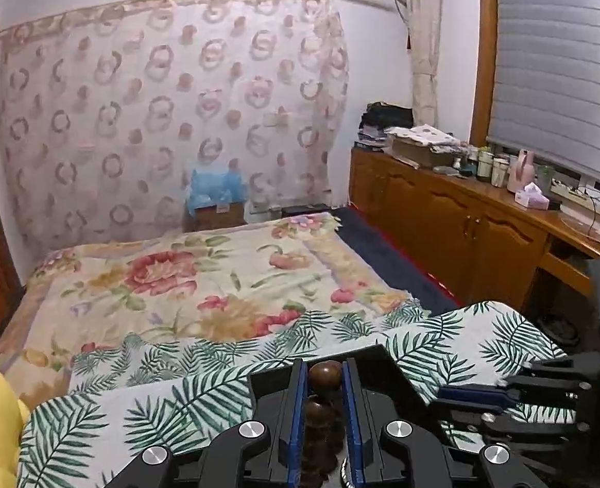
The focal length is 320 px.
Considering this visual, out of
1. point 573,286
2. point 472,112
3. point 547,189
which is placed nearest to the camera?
point 573,286

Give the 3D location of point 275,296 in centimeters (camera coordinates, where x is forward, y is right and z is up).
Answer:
(92.9, -7.4, -15.3)

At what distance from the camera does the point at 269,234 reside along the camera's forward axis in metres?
1.314

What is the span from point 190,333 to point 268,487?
767 millimetres

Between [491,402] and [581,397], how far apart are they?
64 mm

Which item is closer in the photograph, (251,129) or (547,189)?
(547,189)

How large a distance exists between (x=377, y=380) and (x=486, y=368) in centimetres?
15.6

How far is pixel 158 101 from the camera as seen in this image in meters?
1.636

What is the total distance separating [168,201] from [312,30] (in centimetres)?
145.5

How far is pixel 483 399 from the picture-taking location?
0.538 feet

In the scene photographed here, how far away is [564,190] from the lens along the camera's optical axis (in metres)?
1.183

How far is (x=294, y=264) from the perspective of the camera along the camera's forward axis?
3.630 ft

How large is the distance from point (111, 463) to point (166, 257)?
3.258ft

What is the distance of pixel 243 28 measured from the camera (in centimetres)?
163.0

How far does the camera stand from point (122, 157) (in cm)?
166.3

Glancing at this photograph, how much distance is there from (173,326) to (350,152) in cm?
186.5

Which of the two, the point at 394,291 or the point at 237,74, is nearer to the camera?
the point at 394,291

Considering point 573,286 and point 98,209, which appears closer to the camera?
point 573,286

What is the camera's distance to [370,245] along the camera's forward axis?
124.5 cm

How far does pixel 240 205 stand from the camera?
6.277 ft

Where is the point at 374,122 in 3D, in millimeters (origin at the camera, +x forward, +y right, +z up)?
(2050, 493, 857)

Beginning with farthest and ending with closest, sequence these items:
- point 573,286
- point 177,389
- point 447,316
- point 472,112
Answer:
point 472,112 → point 573,286 → point 447,316 → point 177,389

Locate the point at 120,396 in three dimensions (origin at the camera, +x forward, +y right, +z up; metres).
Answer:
(0.266, -0.193, -0.150)
